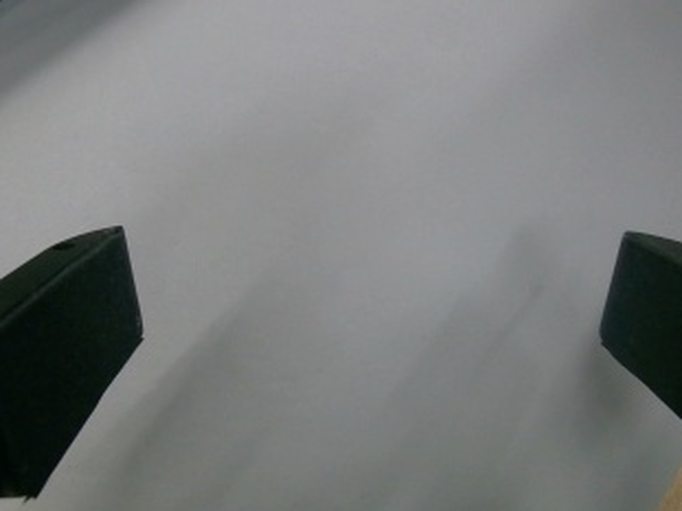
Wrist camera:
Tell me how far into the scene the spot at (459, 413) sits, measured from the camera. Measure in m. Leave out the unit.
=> 0.108
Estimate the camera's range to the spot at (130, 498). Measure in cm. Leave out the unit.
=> 10.3
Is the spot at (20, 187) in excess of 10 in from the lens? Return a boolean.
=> False
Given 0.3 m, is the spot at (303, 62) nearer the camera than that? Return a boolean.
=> True
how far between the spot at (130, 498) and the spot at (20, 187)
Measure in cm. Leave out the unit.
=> 9.5
